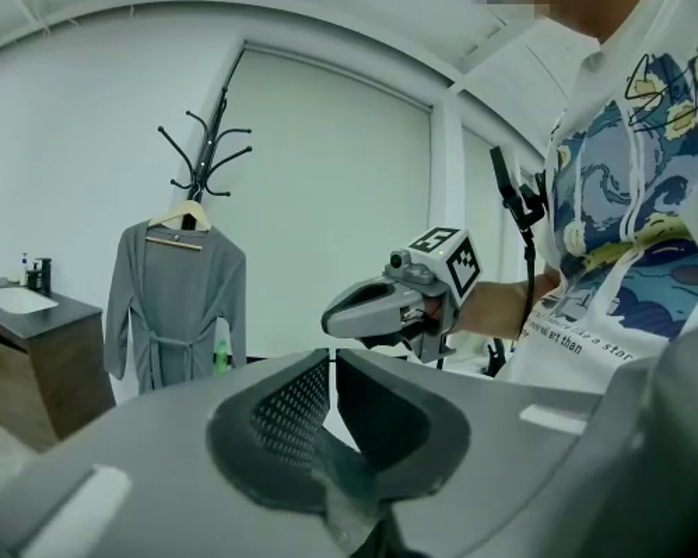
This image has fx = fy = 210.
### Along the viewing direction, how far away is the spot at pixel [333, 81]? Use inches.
41.7 in

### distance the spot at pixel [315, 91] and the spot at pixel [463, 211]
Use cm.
129.8 cm

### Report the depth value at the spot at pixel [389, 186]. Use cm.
127.9 cm

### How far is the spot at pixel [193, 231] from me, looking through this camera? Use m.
0.570 m

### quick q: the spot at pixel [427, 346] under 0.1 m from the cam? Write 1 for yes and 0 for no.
0

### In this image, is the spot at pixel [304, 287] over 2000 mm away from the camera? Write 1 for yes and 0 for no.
0

